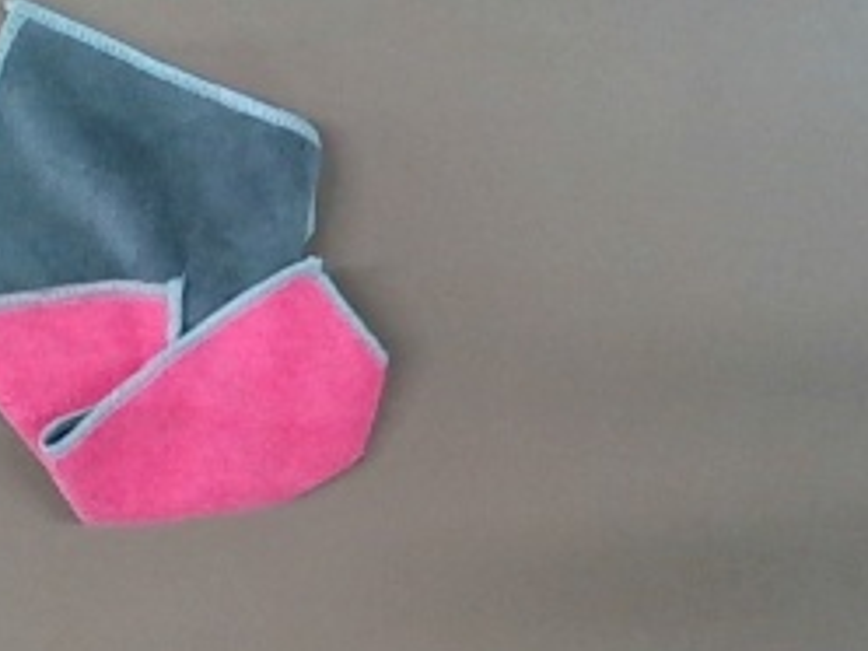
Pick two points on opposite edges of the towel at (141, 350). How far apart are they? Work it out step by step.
Physical size ~ 17.7 cm
Endpoints: (83, 515), (234, 93)
Size in pixels = sqrt((234 - 83)**2 + (515 - 93)**2) = 448 px
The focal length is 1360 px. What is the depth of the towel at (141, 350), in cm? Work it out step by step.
Depth = focal length * physical size / size in pixels = 1360 * 17.7 / 448 = 53.7 cm
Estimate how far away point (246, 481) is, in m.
0.549
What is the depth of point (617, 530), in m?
0.567
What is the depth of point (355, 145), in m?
0.536
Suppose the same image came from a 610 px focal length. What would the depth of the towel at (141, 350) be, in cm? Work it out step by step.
Depth = focal length * physical size / size in pixels = 610 * 17.7 / 448 = 24.1 cm
